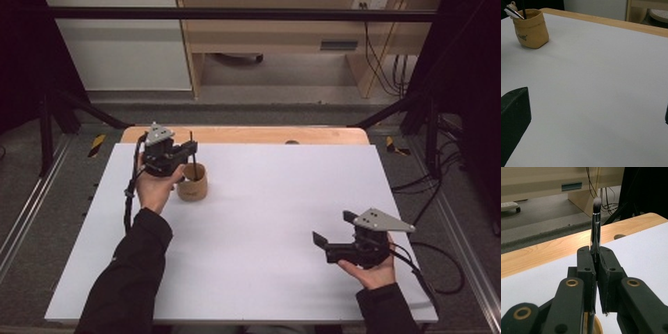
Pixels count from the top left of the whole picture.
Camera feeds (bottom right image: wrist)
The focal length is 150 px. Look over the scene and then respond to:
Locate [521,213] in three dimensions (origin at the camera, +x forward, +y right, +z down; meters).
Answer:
(1.664, -0.707, -0.410)

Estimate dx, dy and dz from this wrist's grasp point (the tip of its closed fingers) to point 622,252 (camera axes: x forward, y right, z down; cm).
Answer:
(26.5, 8.9, -0.2)

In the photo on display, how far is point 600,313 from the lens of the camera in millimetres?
256

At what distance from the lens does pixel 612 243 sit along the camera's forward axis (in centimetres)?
40.2

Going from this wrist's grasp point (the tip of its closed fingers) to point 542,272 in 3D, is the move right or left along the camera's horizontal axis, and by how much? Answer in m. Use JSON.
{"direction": "left", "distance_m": 0.092}

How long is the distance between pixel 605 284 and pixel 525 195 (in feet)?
4.414

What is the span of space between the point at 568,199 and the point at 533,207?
508mm

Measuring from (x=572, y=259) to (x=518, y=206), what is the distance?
5.072 ft

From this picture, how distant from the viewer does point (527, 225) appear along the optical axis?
1503mm

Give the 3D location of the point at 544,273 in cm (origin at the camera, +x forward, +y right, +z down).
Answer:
(30.8, -8.3, 4.7)

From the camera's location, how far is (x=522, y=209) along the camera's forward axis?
1747mm

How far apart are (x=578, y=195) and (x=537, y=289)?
170.7 cm

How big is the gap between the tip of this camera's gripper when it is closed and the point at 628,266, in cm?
25.1

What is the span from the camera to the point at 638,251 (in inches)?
15.32

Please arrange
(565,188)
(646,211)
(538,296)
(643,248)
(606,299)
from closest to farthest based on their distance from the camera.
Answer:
(606,299) < (538,296) < (643,248) < (565,188) < (646,211)

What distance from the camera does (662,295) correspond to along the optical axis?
295 millimetres

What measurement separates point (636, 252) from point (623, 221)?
0.602 ft

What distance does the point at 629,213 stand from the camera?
1.539 meters

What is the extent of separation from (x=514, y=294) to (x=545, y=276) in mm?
65

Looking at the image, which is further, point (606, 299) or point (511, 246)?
point (511, 246)

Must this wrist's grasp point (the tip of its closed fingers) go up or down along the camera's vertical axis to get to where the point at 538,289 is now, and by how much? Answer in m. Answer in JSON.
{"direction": "down", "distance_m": 0.065}

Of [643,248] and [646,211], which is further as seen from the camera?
[646,211]

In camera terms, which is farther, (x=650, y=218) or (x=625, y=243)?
(x=650, y=218)

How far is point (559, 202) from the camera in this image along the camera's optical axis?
1979mm

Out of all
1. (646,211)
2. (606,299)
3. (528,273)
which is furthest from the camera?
(646,211)

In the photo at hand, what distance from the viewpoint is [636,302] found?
0.191 ft

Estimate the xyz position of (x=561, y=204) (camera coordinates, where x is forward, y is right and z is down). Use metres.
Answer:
(1.923, -0.300, -0.583)
